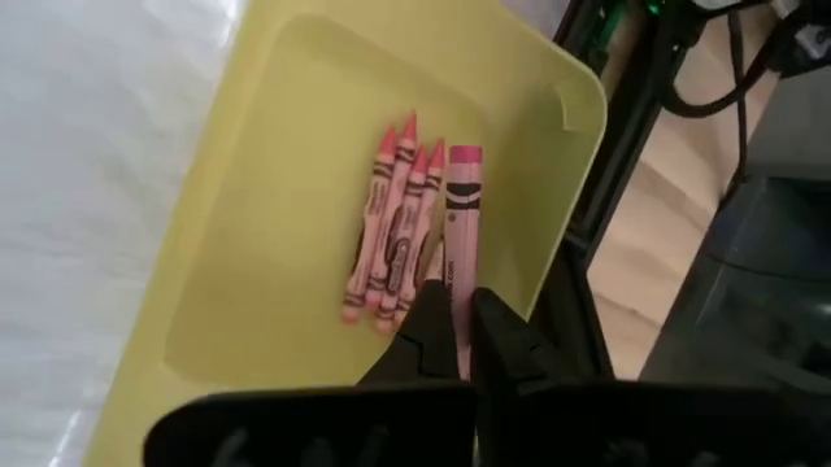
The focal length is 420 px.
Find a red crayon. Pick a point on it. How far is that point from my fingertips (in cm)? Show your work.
Where the fingertips would meet: at (460, 306), depth ≈ 10.9 cm
Red crayon: at (410, 203), depth ≈ 19.6 cm
Ahead = object depth - fingertip depth = 19.6 - 10.9 = 8.7 cm
Right of the fingertips ≈ -1.4 cm
Down from the fingertips ≈ -3.3 cm
Straight-line distance = √(ahead² + right² + down²) = √(8.7² + (-1.4)² + (-3.3)²) = 9.4 cm
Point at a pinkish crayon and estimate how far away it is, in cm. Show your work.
Pixel: (405, 149)
Edge pixels: (372, 308), (414, 113)
Size in the image = √((414 - 372)² + (308 - 113)²) = 199 px
True size ≈ 9.4 cm
Depth = focal length × true size / size in the image = 420 × 9.4 / 199 = 19.8 cm
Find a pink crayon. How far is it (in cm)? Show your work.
Pixel: (382, 167)
Edge pixels: (349, 321), (392, 128)
Size in the image = √((392 - 349)² + (321 - 128)²) = 198 px
True size ≈ 9.3 cm
Depth = focal length × true size / size in the image = 420 × 9.3 / 198 = 19.7 cm
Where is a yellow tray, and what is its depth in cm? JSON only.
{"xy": [344, 62], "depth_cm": 18.2}
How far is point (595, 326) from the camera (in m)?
0.154
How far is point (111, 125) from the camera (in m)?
0.155
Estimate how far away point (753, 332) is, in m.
1.859
